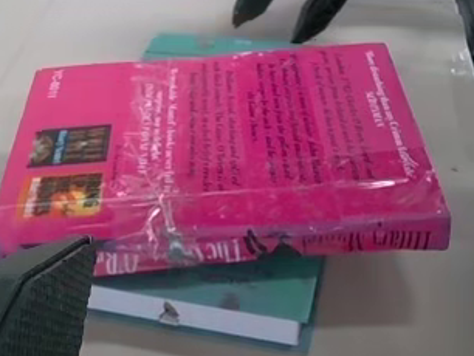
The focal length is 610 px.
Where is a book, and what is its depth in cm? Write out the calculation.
Pixel: (217, 158)
Opposite edges: (4, 177), (422, 143)
Span in pixels = √((422 - 4)² + (177 - 143)²) = 419 px
Physical span ≈ 21.5 cm
Distance = focal length · physical span / span in pixels = 610 · 21.5 / 419 = 31.3 cm
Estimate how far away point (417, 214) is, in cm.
27.7
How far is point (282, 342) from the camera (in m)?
0.286
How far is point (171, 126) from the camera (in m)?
0.333
